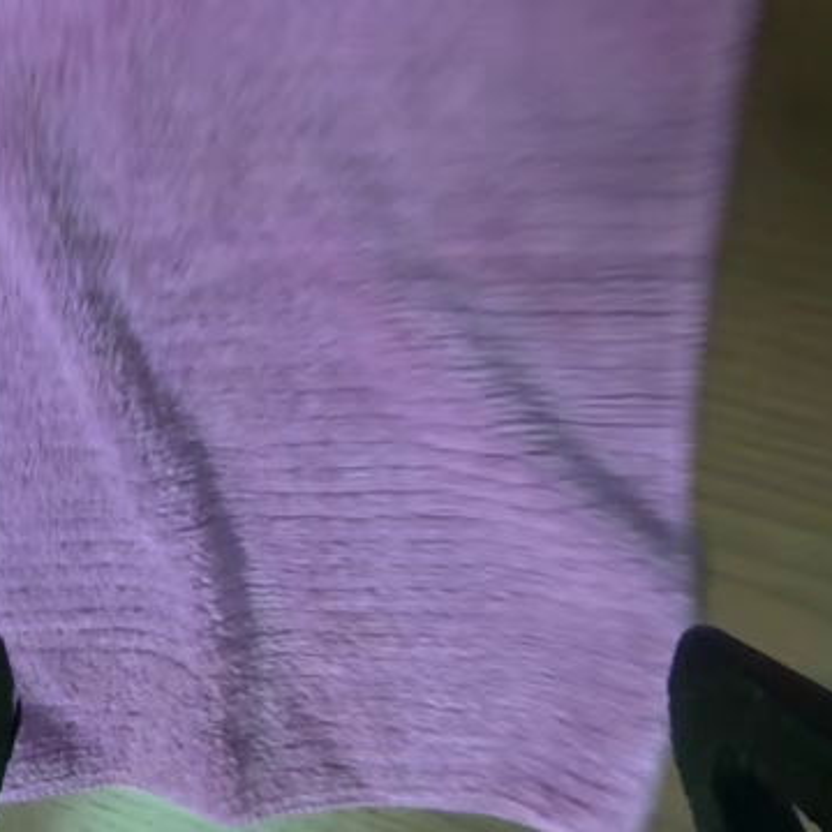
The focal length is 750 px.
Verify: TCP axis passes within 3 centimeters of the purple cloth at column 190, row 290.
Answer: no
how far ahead along the gripper direction is the purple cloth
Give it in centimeters. Digits only.
Answer: 13.2
